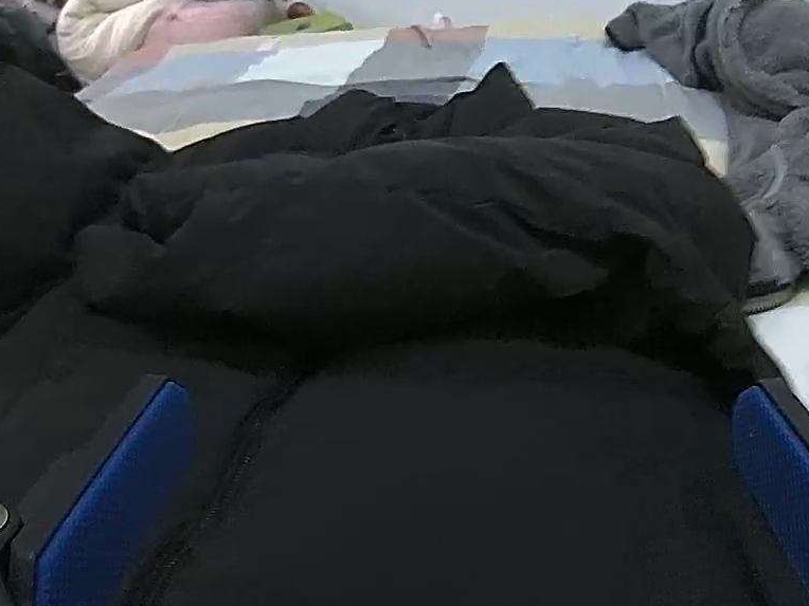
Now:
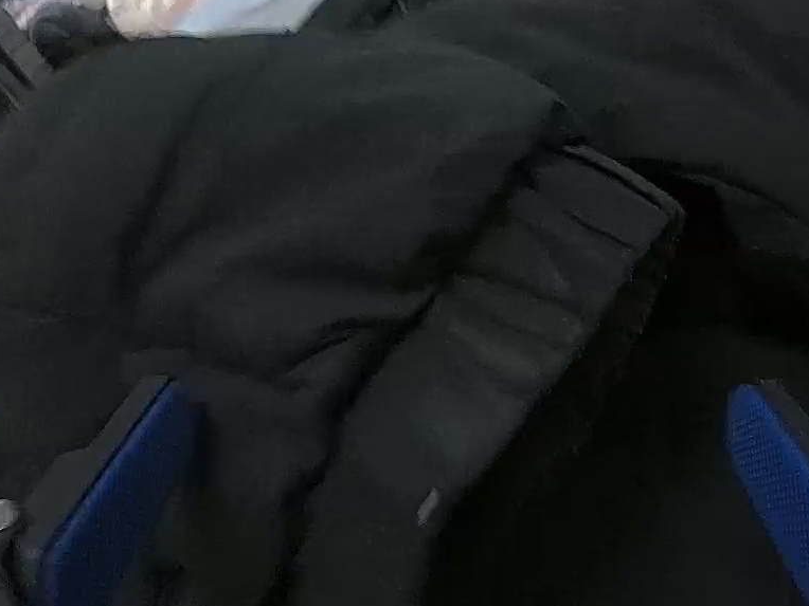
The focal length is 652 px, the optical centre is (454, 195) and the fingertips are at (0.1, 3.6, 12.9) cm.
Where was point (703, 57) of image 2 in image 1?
[643, 202]
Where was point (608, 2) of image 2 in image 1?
[590, 166]
